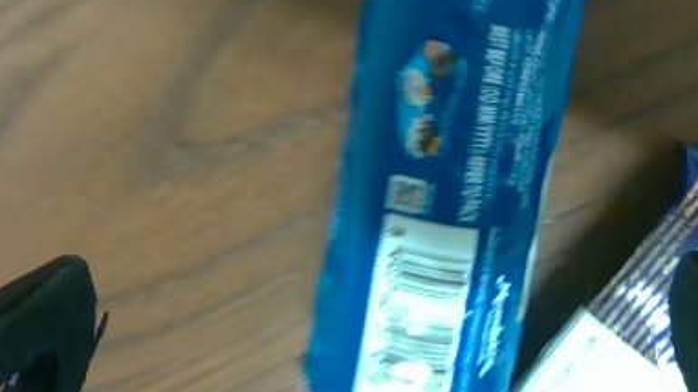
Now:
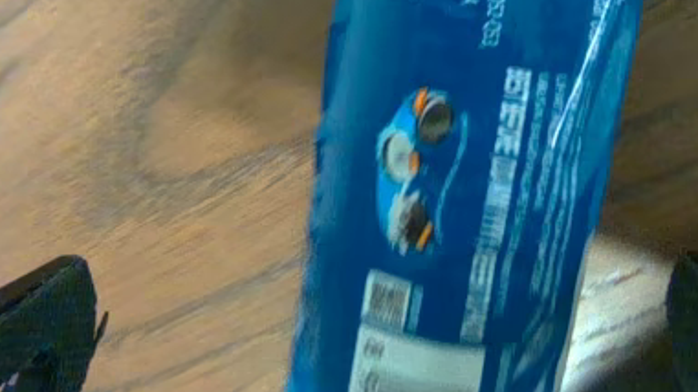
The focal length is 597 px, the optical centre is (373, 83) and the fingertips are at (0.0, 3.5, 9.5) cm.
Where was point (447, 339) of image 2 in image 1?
[451, 223]
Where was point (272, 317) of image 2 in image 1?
[294, 259]
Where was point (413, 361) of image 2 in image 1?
[426, 239]
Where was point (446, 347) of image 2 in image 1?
[450, 228]
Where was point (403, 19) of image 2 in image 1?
out of view
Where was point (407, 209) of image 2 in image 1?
[421, 126]
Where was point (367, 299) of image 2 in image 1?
[391, 195]
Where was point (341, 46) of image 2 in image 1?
[372, 15]
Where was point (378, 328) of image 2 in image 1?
[400, 217]
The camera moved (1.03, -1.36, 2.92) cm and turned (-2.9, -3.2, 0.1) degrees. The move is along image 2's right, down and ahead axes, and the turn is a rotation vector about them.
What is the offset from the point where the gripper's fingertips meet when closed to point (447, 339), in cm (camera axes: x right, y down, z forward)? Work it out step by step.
Match in image 1: (451, 223)
Lens distortion: small
With the camera's turn undone = (451, 223) rotated by (2.9, 3.2, -0.1) degrees = (484, 192)
Shift in y = 192 - 339 = -147 px
Pixels from centre = 192 - 83 = 109 px
Depth = (focal length * move down - pixels from centre * move ahead) / shift = (597 * (-1.36) - 109 * 2.92) / (-147) = (-811.92 - 318.28) / (-147) = -1130.2 / (-147) = 7.7 cm
Right of the camera = (x - centre x) * depth / focal length = (447 - 373) * 7.7 / 597 = 1.0 cm
Down from the camera = (y - centre y) * depth / focal length = (339 - 83) * 7.7 / 597 = 3.3 cm
From the fingertips = (right, down, depth) - fingertips = (1.0, 3.3, 7.7) - (0.0, 3.5, 9.5) = (1.0, -0.2, -1.8) cm
Between the fingers? yes
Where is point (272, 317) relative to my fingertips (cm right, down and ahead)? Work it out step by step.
Match in image 1: (294, 259)
Lens distortion: small
With the camera's turn undone = (294, 259) rotated by (2.9, 3.2, -0.1) degrees = (329, 226)
Shift in y = 226 - 317 = -91 px
Pixels from centre = 226 - 83 = 143 px
Depth = (focal length * move down - pixels from centre * move ahead) / shift = (597 * (-1.36) - 143 * 2.92) / (-91) = (-811.92 - 417.56) / (-91) = -1229.48 / (-91) = 13.5 cm
Right of the camera = (x - centre x) * depth / focal length = (272 - 373) * 13.5 / 597 = -2.3 cm
Down from the camera = (y - centre y) * depth / focal length = (317 - 83) * 13.5 / 597 = 5.3 cm
From the fingertips = (right, down, depth) - fingertips = (-2.3, 5.3, 13.5) - (0.0, 3.5, 9.5) = (-2.3, 1.8, 4.0) cm
Between the fingers? no
